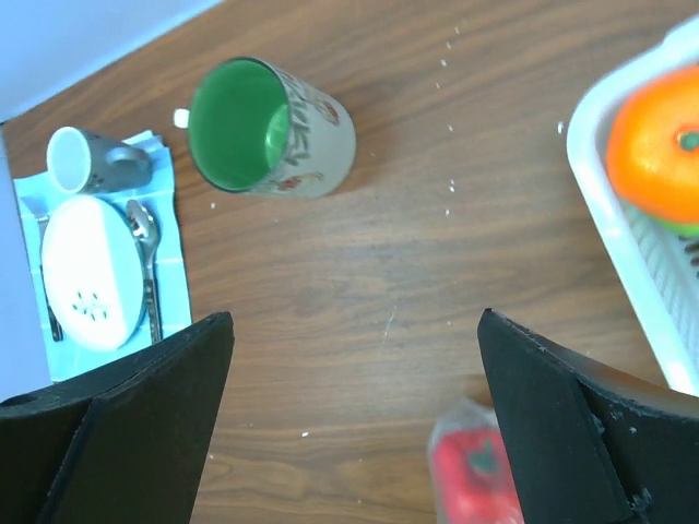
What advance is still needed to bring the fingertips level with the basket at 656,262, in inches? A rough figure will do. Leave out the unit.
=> 3
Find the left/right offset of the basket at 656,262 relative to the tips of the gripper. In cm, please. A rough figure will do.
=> right 17
